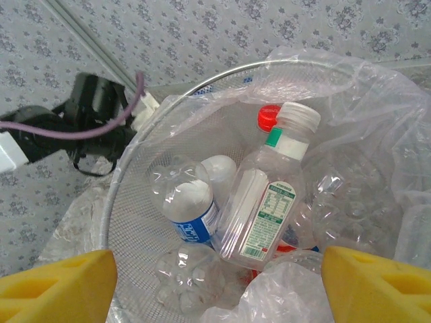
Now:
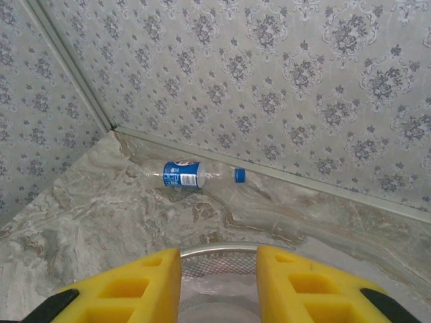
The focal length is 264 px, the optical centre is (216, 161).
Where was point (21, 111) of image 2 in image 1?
[68, 91]
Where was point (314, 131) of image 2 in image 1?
[298, 20]
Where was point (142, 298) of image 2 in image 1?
on the gripper
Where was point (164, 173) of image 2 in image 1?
hidden
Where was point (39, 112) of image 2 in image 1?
hidden
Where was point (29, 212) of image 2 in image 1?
[99, 167]
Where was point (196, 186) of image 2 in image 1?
hidden
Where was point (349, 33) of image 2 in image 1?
out of view
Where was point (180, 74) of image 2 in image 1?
[177, 14]
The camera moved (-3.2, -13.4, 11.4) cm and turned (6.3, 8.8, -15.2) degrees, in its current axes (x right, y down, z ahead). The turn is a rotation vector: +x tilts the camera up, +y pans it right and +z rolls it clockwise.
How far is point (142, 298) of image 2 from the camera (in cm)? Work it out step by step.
Same point in image 1: it moves with the camera, so can't triangulate
Depth ≈ 6.0 cm
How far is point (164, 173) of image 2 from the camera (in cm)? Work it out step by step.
Same point in image 1: hidden, so can't triangulate
Depth ≈ 56.3 cm
